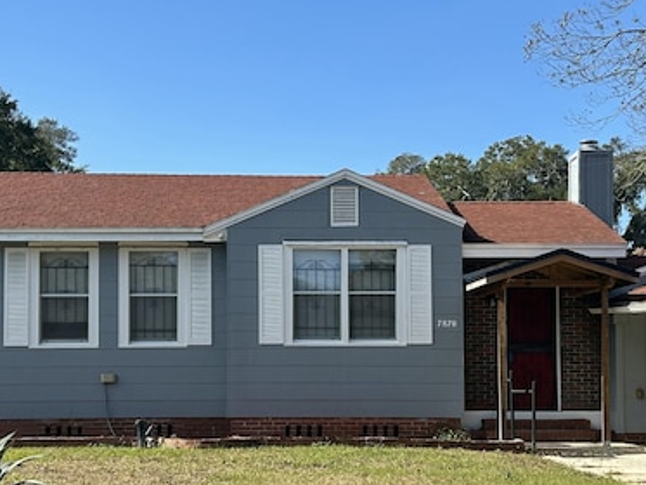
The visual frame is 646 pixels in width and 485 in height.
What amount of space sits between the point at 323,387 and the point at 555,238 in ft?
14.1

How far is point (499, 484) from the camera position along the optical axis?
24.7 ft

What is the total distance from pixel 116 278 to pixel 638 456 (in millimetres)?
7693

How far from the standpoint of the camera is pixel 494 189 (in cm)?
5064

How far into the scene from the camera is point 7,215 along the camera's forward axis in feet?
40.8

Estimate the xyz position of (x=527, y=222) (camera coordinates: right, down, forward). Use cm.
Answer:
(333, -31, 1371)

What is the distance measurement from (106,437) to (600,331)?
24.4 feet

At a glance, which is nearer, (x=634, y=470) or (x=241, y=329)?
(x=634, y=470)

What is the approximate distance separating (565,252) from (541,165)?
4099 centimetres

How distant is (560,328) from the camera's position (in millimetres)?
12761

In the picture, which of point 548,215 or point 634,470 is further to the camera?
point 548,215

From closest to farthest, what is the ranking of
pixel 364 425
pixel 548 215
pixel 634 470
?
pixel 634 470, pixel 364 425, pixel 548 215

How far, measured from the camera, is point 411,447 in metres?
10.5

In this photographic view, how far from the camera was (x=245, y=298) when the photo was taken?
38.7 ft

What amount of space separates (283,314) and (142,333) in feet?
7.17

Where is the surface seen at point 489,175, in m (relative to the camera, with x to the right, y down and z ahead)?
(10.21, -4.05, 51.78)

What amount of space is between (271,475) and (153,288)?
5.15m

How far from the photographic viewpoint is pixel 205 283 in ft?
40.3

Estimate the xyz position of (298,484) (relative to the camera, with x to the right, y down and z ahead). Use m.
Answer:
(-0.22, 2.18, 7.34)

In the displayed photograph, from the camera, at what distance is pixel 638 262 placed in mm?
15077

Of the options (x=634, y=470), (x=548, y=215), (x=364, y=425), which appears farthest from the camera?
(x=548, y=215)

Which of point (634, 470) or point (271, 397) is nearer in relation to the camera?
point (634, 470)

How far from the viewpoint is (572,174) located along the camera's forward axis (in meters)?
15.9
